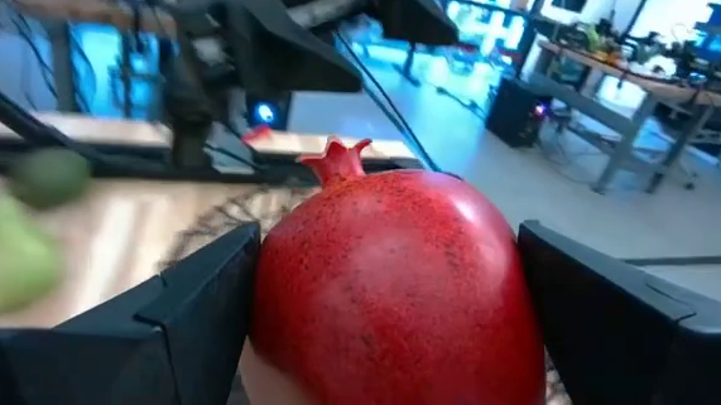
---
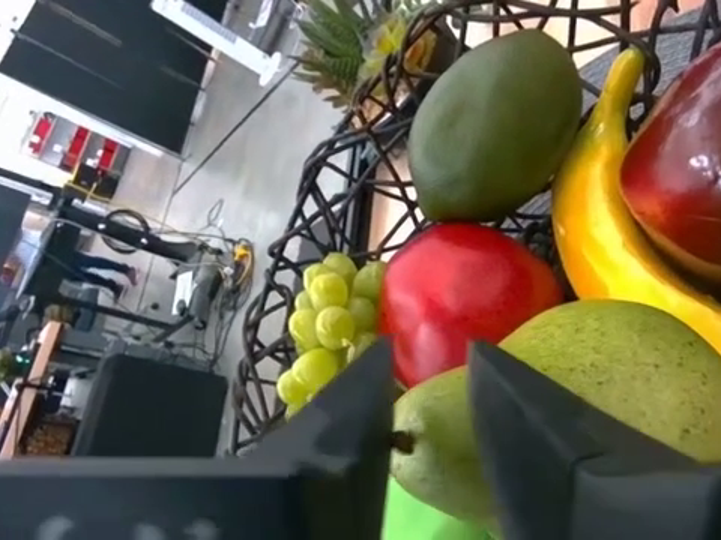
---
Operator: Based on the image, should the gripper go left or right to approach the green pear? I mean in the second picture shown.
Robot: right
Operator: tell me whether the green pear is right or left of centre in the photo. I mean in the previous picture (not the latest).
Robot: left
